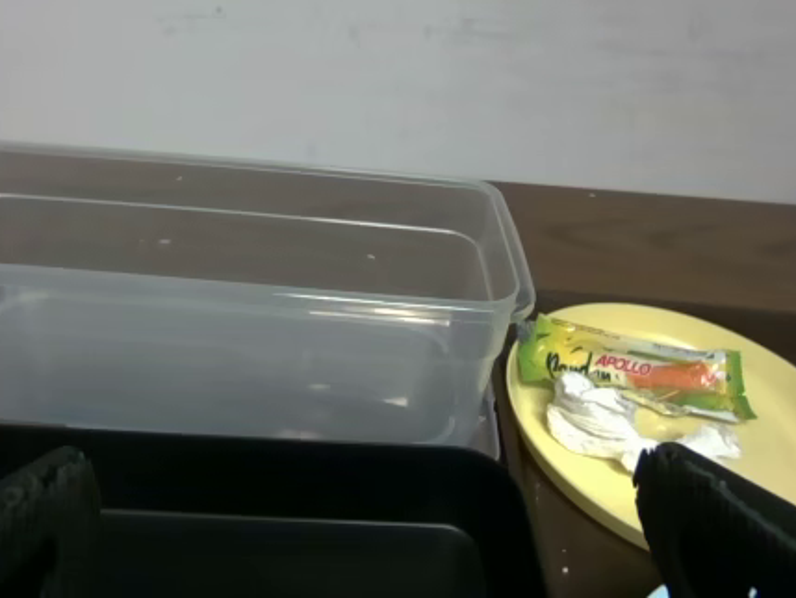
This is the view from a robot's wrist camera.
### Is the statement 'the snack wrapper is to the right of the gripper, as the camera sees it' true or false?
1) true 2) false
1

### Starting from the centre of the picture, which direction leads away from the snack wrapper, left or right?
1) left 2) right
1

